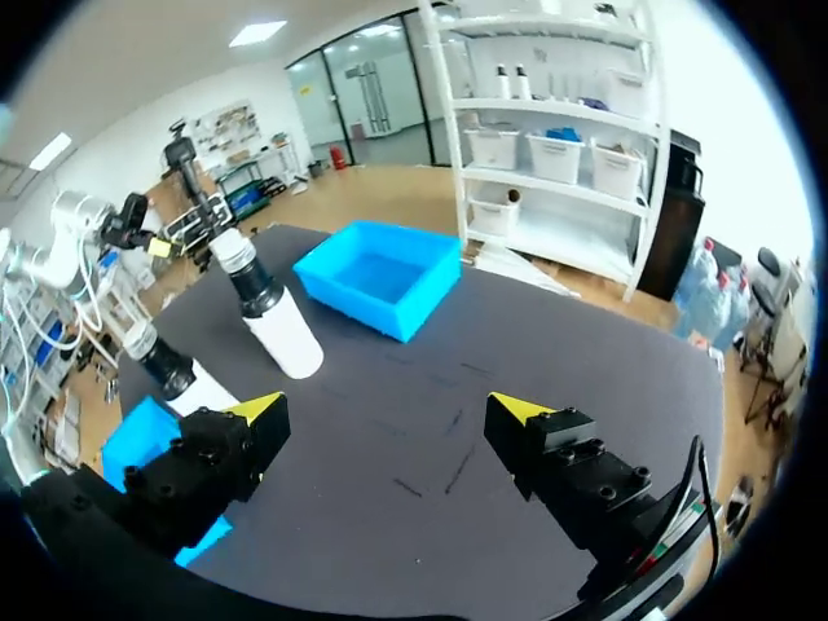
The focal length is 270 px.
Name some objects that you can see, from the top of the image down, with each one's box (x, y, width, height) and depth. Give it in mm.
white bottle: [497, 65, 15, 35], 946 mm
white metal shelf: [453, 98, 206, 39], 1081 mm
white storage bin: [466, 129, 54, 40], 1233 mm
white storage bin: [527, 135, 58, 49], 1008 mm
red fire extinguisher: [330, 146, 17, 25], 3890 mm
white metal shelf: [461, 166, 187, 51], 1195 mm
white storage bin: [470, 189, 51, 48], 1486 mm
white metal shelf: [467, 210, 166, 73], 1425 mm
blue plastic bin: [294, 221, 167, 122], 470 mm
white black bottle: [210, 229, 113, 150], 271 mm

